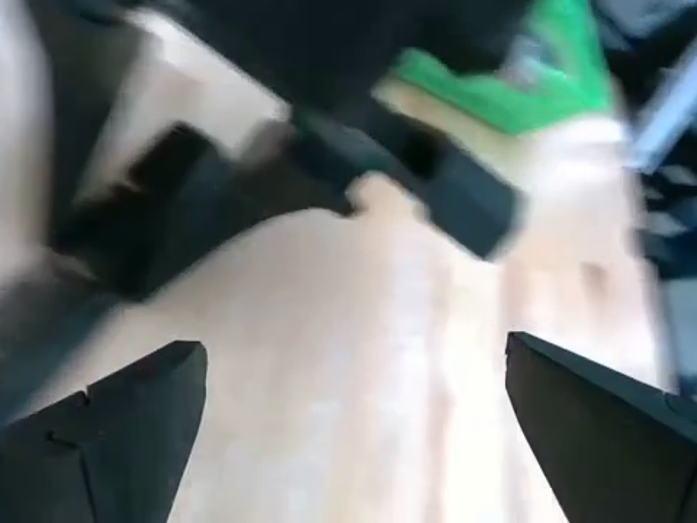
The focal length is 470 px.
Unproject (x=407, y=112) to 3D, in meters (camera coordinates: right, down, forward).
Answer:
(0.034, -0.088, 0.282)

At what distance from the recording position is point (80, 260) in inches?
5.78

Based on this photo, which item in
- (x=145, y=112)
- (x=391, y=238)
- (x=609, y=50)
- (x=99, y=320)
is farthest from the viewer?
(x=609, y=50)

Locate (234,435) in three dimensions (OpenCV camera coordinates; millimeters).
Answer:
(-40, 60, 160)

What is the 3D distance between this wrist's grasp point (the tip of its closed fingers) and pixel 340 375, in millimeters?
88

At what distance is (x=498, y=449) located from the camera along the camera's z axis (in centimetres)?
23.7

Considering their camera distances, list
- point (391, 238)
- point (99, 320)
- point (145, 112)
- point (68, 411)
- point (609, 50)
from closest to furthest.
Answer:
point (68, 411) → point (99, 320) → point (145, 112) → point (391, 238) → point (609, 50)

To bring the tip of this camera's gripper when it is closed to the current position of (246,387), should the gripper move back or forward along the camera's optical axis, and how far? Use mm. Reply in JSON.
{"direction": "forward", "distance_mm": 58}

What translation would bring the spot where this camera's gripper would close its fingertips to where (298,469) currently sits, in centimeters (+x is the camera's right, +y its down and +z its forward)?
(-2.0, 5.6, 6.0)

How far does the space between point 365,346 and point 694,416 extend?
0.143m

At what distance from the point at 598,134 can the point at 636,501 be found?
45.1 cm

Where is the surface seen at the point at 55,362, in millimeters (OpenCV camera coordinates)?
(-88, 30, 134)

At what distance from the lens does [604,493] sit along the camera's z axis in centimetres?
7.8

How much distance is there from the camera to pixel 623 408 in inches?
2.91

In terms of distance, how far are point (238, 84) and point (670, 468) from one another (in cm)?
20.4

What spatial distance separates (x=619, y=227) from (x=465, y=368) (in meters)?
0.250

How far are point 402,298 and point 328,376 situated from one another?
0.059 meters

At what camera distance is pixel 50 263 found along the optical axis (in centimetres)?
14.1

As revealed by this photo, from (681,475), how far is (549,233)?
11.47 inches

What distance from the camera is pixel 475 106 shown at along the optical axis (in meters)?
0.315

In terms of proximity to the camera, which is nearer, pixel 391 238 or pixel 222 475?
pixel 222 475

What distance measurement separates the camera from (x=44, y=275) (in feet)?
0.456

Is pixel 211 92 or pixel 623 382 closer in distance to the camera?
pixel 623 382

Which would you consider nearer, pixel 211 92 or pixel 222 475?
pixel 222 475

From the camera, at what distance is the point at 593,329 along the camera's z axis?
32.8 cm

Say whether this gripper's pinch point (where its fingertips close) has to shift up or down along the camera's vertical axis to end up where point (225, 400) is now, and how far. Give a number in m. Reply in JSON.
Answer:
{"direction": "down", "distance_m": 0.028}

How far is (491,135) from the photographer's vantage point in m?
0.332
